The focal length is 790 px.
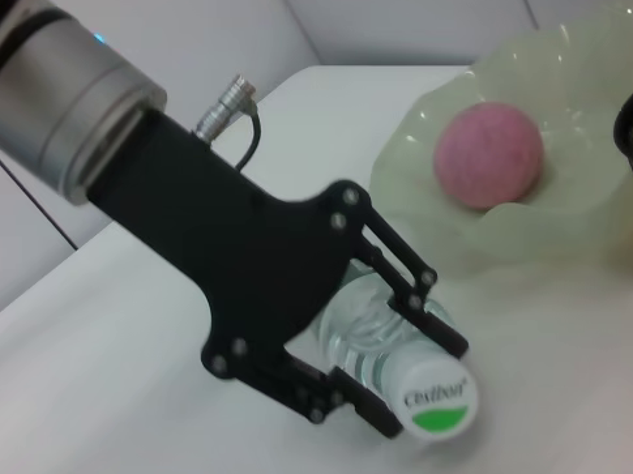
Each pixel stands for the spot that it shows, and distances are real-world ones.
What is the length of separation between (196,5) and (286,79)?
0.449 ft

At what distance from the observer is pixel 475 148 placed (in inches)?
18.76

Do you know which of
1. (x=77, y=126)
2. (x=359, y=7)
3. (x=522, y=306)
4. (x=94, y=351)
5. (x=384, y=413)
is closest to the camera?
(x=77, y=126)

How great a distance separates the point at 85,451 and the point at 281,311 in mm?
302

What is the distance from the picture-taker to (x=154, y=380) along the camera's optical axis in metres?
0.56

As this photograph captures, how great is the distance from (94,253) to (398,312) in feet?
1.77

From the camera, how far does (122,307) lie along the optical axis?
678 mm

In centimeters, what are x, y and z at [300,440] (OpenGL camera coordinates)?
(-0.9, -11.1, -42.7)

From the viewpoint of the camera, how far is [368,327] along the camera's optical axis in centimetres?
35.9

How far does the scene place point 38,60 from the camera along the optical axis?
0.27 metres

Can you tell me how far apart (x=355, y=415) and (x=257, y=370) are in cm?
13.7

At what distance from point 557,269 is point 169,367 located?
278 mm

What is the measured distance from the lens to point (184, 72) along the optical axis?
88.3 centimetres

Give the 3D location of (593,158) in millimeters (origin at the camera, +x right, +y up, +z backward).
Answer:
(169, 48, -492)

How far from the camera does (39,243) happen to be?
843mm

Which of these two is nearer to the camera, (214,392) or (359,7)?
(214,392)

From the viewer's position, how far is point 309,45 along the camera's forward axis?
0.95 m

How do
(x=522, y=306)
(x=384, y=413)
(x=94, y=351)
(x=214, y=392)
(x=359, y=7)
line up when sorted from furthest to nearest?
1. (x=359, y=7)
2. (x=94, y=351)
3. (x=214, y=392)
4. (x=522, y=306)
5. (x=384, y=413)

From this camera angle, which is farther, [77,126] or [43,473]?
[43,473]

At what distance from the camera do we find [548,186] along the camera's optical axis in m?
0.49

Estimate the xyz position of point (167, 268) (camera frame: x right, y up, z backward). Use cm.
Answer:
(-13.1, -2.8, -69.4)

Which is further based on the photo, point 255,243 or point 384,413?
point 384,413

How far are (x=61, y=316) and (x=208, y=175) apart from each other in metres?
0.49
